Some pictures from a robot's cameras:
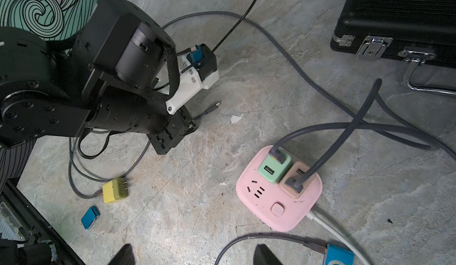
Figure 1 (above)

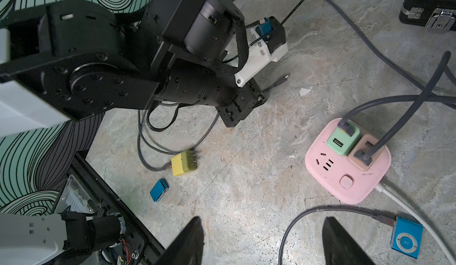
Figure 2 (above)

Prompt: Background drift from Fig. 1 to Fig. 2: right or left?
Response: Right.

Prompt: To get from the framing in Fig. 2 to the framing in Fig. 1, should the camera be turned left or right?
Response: Right.

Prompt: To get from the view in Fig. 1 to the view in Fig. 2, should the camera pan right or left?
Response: Left.

